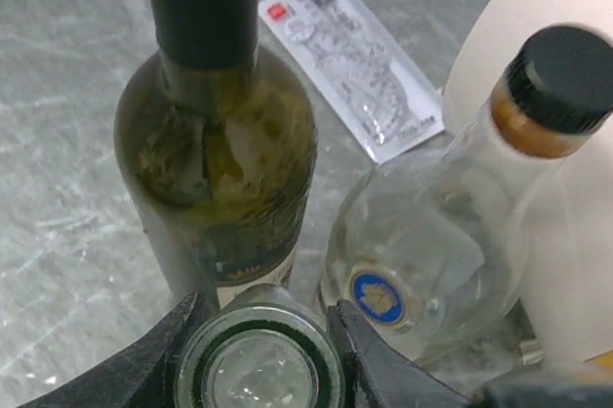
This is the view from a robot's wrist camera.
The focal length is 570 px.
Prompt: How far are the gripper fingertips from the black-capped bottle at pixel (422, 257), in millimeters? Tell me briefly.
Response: From the fingertips, the distance to the black-capped bottle at pixel (422, 257) comes to 87 millimeters.

